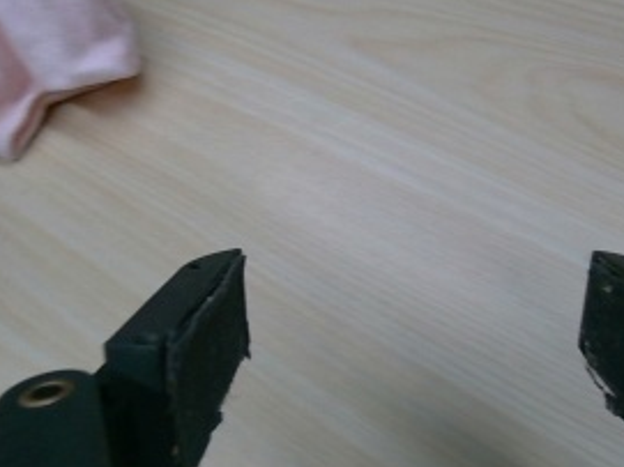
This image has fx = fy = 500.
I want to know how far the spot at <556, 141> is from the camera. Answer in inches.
7 inches

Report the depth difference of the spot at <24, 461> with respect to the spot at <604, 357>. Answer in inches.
-1 inch

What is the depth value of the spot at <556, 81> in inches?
7 inches

